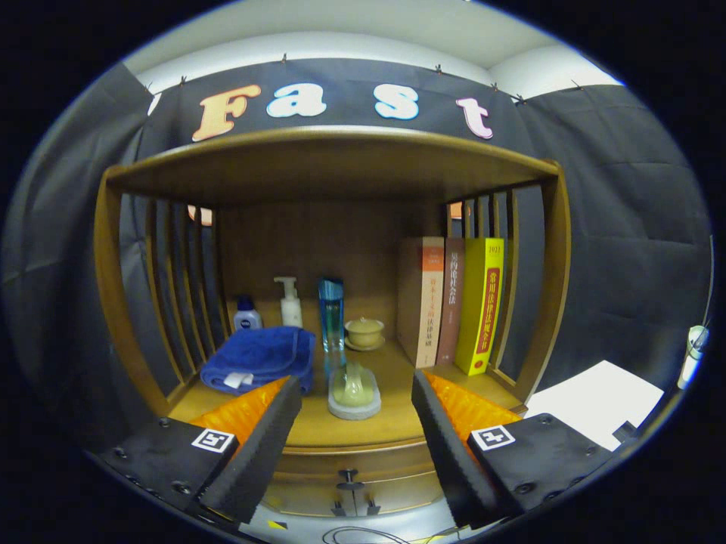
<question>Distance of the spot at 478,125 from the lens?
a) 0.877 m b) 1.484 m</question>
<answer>a) 0.877 m</answer>
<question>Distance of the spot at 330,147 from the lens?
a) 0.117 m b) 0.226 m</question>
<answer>b) 0.226 m</answer>
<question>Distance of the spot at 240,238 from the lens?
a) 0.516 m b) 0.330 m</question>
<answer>a) 0.516 m</answer>
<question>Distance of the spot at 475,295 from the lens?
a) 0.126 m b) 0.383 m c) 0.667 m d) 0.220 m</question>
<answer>b) 0.383 m</answer>
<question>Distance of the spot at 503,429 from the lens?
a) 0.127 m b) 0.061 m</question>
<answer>b) 0.061 m</answer>
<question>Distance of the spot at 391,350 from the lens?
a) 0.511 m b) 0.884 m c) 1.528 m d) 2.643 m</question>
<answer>a) 0.511 m</answer>
